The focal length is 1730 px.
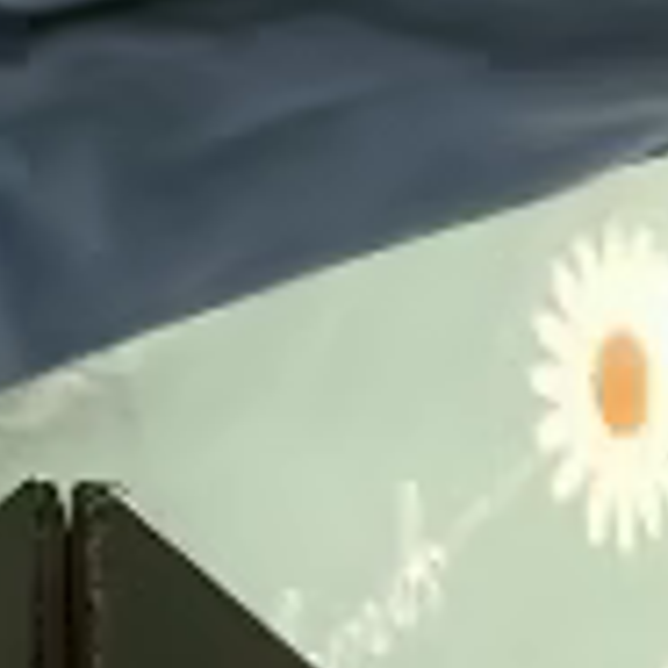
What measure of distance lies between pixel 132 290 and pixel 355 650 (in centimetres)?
13.6

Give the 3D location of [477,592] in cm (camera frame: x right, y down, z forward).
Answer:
(4.5, 8.3, 56.7)

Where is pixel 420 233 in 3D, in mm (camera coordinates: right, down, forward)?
(26, -31, 545)

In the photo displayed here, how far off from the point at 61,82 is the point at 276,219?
0.09m

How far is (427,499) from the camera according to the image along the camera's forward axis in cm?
54.8

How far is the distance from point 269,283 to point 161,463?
0.220 ft

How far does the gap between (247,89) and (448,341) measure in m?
0.13

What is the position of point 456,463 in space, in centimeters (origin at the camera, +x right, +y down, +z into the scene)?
(3.8, 4.1, 56.1)

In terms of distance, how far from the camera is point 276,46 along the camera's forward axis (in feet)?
1.57

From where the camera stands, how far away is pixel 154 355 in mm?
459

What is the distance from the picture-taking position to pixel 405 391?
1.780 ft

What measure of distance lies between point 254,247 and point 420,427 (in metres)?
0.09

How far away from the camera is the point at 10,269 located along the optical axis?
0.42m

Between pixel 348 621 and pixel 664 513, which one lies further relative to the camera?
pixel 664 513

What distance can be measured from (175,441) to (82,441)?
0.03 meters

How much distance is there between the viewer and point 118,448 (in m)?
0.45

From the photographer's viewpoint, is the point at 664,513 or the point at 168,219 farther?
the point at 664,513

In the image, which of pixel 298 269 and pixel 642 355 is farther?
pixel 642 355

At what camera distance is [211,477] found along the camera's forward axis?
474 mm

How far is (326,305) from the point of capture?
1.693 feet

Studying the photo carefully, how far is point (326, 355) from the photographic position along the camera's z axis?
515 millimetres
